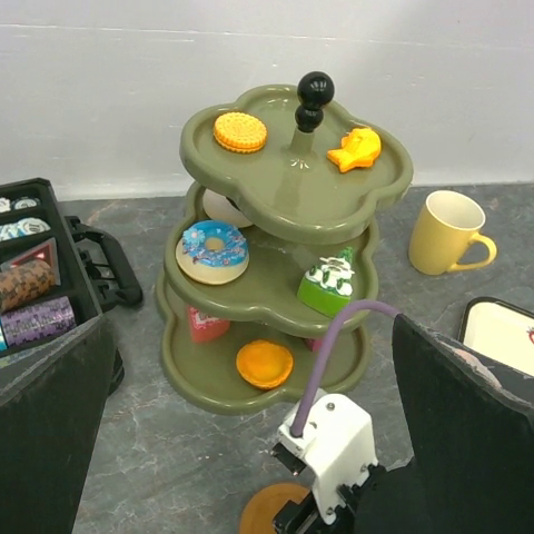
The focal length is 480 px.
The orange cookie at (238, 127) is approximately 1.8 inches in width.
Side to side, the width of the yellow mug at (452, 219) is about 3.5 inches.
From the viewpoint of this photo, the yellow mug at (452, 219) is 26.4 inches away.
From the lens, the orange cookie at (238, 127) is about 16.7 inches away.
